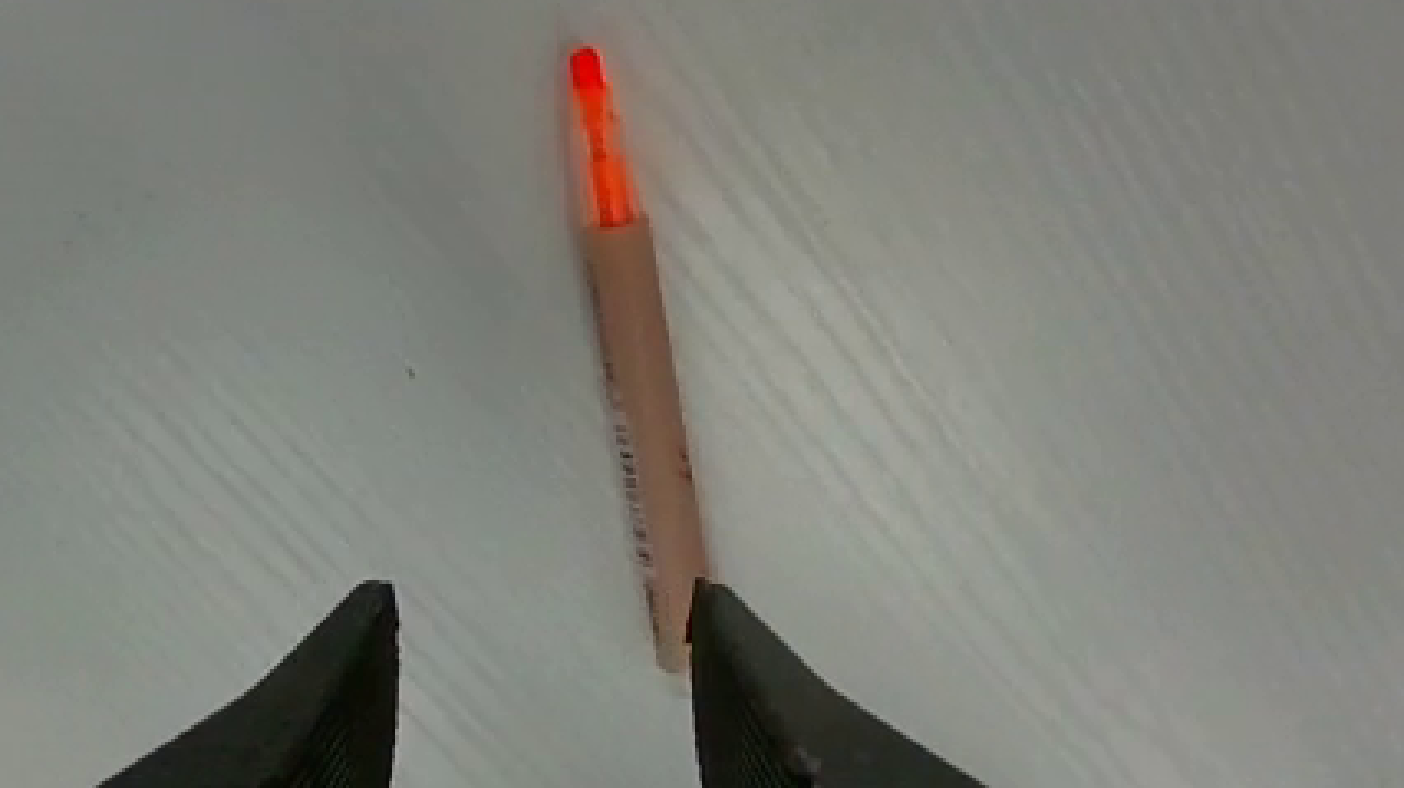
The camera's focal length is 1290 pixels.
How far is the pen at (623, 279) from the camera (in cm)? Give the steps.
Actual span ≈ 10.3 cm
Opposite edges: (584, 47), (688, 661)
Apparent span = √((688 - 584)² + (661 - 47)²) = 623 px
Depth = focal length · actual span / apparent span = 1290 · 10.3 / 623 = 21.3 cm
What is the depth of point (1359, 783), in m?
0.238
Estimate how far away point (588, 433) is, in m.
0.212
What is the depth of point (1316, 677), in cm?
23.1
